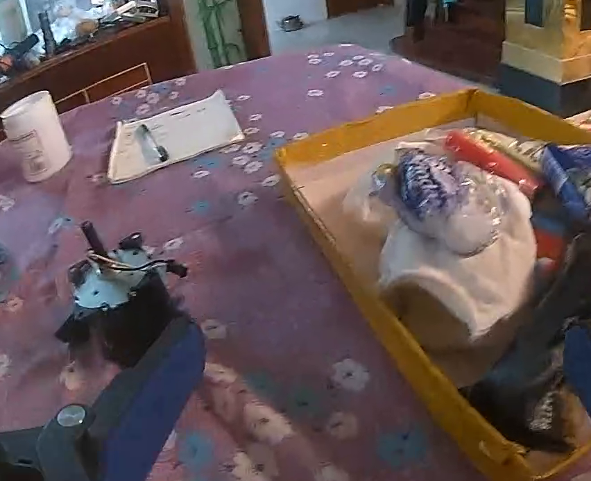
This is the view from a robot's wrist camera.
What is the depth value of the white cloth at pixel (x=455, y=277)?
19.3 cm
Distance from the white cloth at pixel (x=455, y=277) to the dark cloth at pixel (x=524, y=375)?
6.0 cm
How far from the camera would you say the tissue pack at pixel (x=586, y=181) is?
22.8 cm
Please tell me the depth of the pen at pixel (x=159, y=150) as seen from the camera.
49.6 cm
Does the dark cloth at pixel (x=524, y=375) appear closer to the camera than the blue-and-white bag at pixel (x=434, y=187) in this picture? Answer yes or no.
Yes
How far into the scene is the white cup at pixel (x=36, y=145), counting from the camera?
51.0 cm
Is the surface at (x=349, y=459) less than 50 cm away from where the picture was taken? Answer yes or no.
Yes
